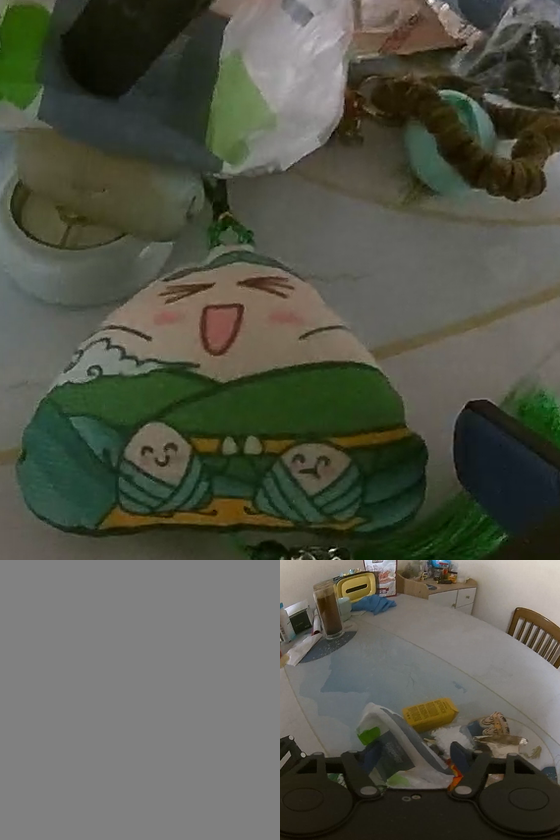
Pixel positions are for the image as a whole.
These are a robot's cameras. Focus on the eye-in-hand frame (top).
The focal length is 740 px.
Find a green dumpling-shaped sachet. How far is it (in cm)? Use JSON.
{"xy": [230, 415], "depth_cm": 12.9}
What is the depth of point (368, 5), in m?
0.266
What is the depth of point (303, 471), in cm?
12.7
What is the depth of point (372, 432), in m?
0.128
